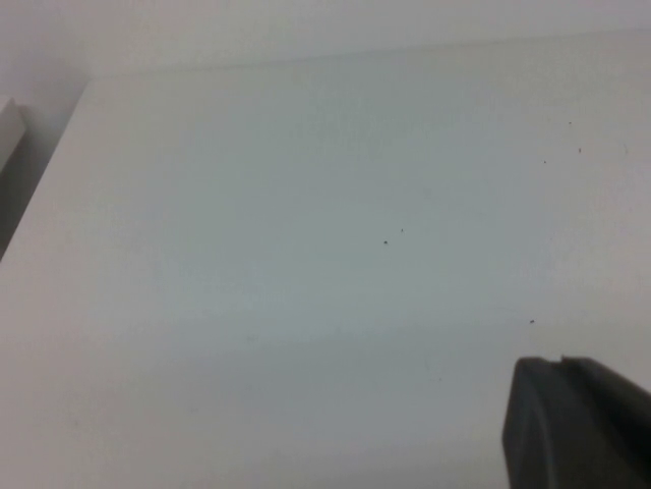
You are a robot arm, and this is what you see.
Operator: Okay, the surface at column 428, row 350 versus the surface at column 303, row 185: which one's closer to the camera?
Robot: the surface at column 428, row 350
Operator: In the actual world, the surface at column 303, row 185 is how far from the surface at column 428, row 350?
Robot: 16.6 centimeters
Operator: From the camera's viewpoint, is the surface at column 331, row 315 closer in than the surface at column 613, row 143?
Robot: yes
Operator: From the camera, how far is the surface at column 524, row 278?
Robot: 34.5 centimeters
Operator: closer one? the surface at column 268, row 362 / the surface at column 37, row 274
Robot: the surface at column 268, row 362
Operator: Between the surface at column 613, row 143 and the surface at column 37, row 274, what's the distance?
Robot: 39.3 centimeters
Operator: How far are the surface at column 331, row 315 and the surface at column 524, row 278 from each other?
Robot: 10.9 centimeters
